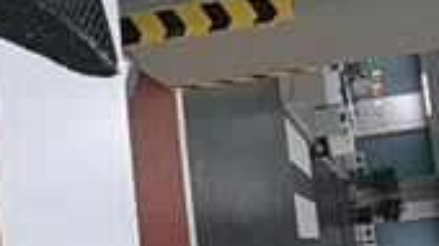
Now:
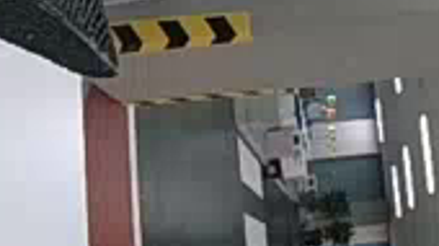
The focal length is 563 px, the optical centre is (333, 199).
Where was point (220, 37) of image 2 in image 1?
[262, 16]
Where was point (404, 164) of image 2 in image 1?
out of view
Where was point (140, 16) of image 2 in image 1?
[182, 0]
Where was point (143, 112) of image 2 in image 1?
[191, 96]
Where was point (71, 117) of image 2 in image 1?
[113, 106]
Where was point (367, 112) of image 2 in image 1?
[414, 86]
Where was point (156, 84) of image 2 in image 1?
[200, 67]
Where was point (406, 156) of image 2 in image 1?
out of view
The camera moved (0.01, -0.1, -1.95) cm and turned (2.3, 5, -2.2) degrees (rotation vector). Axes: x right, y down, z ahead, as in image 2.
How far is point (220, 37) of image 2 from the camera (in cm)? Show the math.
In image 1: (262, 16)
Lens distortion: small
Corrected for the turn = (262, 16) rotated by (-2.3, -5, 2.2) degrees = (219, 35)
Disparity in y = 35 - 37 = -2 px, too small to triangulate
Depth by eye ~ 226.8 cm
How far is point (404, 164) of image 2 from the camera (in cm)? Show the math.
In image 1: out of view, so can't triangulate
Depth by eye ~ 989.5 cm
